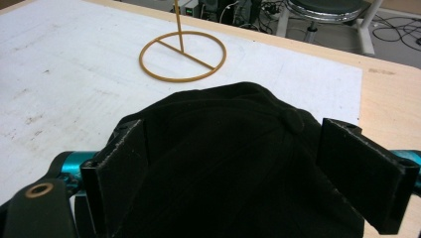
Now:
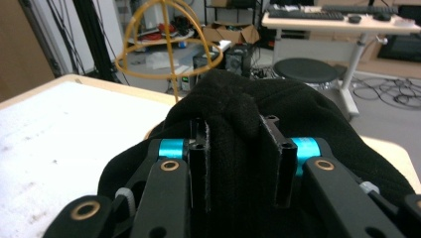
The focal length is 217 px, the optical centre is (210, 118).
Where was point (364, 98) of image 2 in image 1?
[384, 39]
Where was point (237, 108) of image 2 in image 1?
moved
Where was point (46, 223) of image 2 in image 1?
[42, 125]
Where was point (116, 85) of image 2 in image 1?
[110, 0]
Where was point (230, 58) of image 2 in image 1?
out of view
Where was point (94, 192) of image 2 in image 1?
[90, 100]
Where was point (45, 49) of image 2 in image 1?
out of view
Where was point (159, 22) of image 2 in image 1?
out of view
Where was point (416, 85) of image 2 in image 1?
out of view
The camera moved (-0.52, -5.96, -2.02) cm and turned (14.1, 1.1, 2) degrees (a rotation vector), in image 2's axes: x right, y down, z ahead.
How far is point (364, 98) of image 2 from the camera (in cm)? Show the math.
Same point in image 1: (384, 39)
Lens distortion: small
Corrected for the turn = (384, 39) rotated by (-14.1, -1.1, -2) degrees = (366, 91)
Disparity in y = 91 - 98 = -7 px, too small to triangulate
Depth ~ 175.3 cm
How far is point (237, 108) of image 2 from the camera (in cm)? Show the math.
Same point in image 1: it moved, so can't triangulate
Depth ~ 10.5 cm
